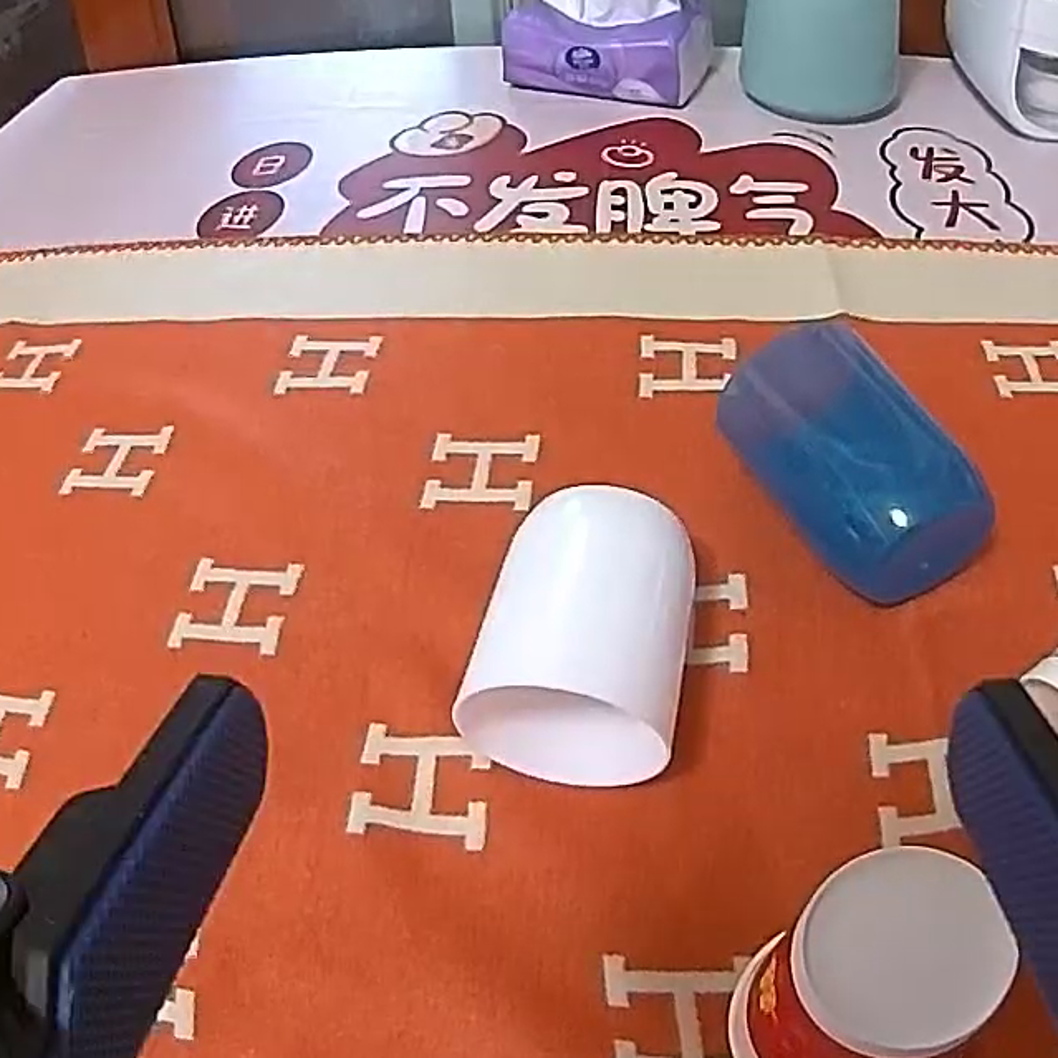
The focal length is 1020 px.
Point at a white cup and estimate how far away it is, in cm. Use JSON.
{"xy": [581, 629], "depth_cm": 31.4}
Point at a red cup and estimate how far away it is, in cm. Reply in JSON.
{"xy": [871, 1019], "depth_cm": 20.0}
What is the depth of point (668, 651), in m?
0.324
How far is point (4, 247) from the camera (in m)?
0.598
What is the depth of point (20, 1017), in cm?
6.3
